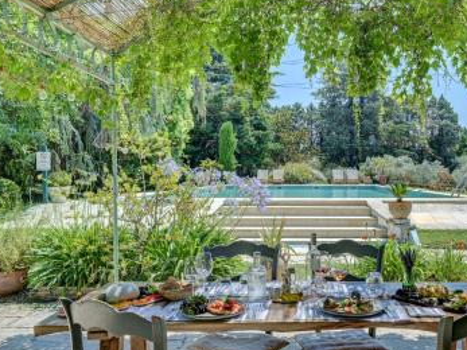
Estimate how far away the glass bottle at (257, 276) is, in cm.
260.4
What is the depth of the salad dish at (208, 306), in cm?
233.6
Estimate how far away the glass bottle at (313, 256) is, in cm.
278.7
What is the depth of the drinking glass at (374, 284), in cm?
281.8
